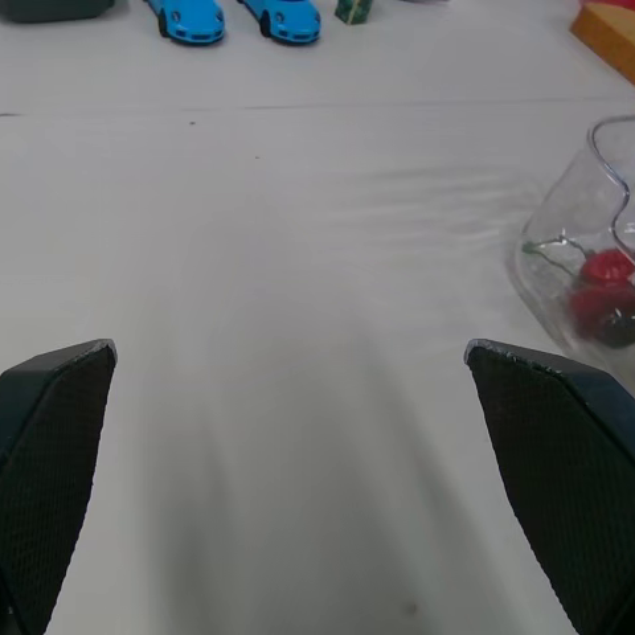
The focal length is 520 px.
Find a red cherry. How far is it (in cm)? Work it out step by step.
Pixel: (610, 316)
Endpoints: (610, 286), (610, 347)
Span in pixels = 347 - 286 = 61 px
Actual span ~ 3.0 cm
Distance from the camera = focal length * actual span / span in pixels = 520 * 3.0 / 61 = 25.6 cm
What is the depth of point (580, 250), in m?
0.284
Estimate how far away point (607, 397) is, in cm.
6.9
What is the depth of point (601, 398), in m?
0.070
